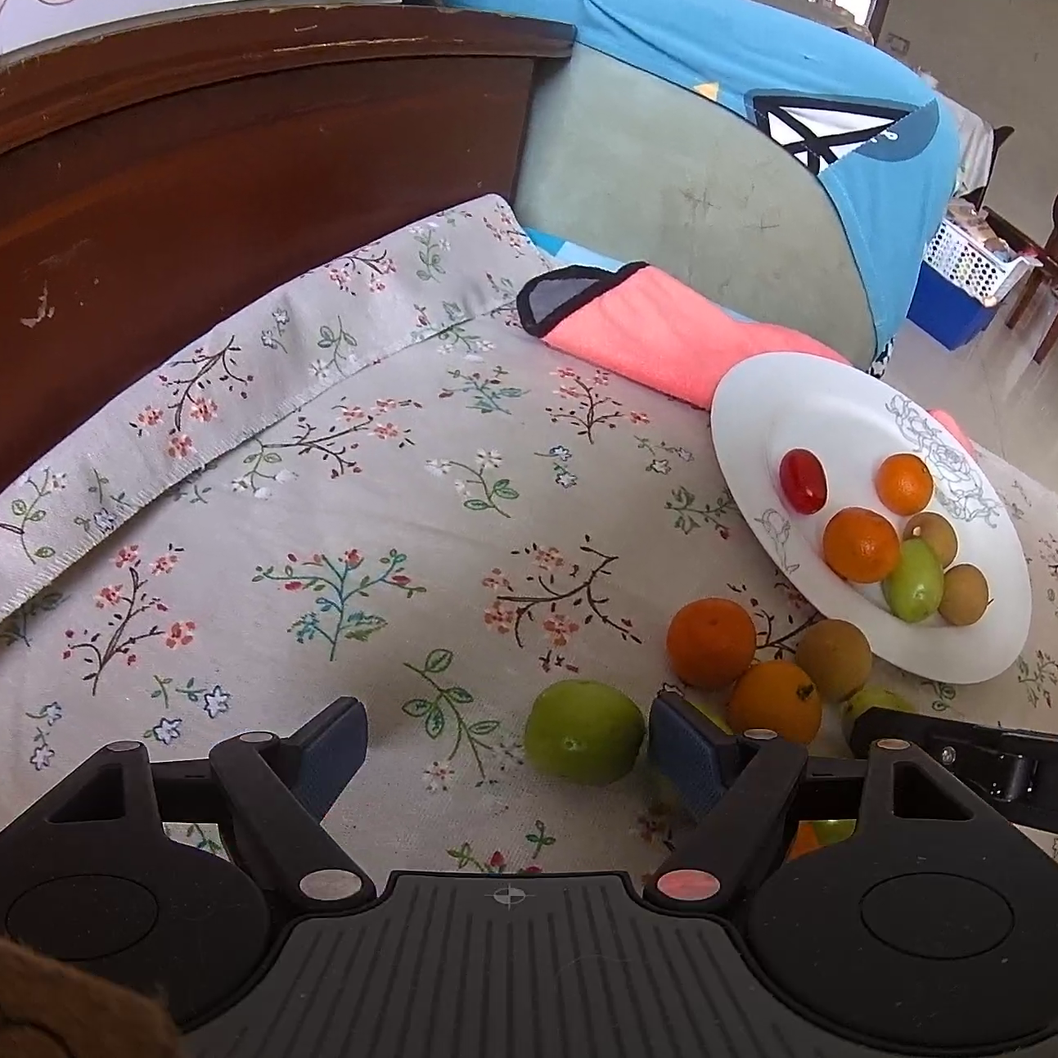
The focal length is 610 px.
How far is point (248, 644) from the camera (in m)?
0.180
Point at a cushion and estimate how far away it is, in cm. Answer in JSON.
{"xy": [675, 159], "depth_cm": 36.0}
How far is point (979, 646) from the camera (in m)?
0.213
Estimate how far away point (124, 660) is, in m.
0.169
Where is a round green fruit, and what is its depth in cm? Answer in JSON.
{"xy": [585, 744], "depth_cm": 15.1}
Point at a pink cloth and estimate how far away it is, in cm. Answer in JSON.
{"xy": [642, 339], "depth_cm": 29.2}
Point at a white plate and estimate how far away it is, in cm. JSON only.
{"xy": [765, 429], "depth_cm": 27.1}
